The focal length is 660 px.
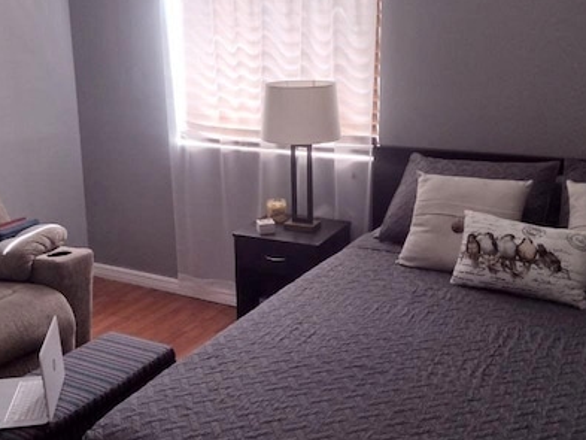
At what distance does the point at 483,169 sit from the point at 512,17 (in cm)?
66

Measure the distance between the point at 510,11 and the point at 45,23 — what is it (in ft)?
8.33

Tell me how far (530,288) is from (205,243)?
2.01 metres

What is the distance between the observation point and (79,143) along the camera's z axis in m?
4.01

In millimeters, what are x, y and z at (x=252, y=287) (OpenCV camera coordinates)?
(-195, 320, 3180)

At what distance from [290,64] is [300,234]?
848mm

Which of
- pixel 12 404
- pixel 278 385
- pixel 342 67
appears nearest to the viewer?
pixel 278 385

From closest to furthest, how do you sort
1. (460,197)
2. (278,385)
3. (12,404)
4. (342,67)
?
(278,385) < (12,404) < (460,197) < (342,67)

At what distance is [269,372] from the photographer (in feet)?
5.87

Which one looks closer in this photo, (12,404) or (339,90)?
(12,404)

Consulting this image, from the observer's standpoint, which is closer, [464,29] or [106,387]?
[106,387]

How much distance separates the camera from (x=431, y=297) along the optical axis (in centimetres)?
224

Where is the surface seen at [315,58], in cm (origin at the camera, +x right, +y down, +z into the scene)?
(11, -78, 315)

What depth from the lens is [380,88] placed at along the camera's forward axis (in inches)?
121

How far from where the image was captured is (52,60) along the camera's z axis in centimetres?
377

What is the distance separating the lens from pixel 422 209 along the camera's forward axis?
2.56 meters

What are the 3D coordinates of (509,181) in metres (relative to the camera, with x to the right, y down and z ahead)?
(0.82, -0.15, 2.51)

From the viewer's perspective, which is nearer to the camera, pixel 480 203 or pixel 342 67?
pixel 480 203

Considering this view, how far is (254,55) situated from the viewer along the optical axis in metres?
3.31

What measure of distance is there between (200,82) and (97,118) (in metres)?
0.81

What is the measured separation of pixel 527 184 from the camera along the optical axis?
2486 mm

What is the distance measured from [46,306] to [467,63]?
2.07 m

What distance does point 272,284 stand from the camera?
3184 millimetres
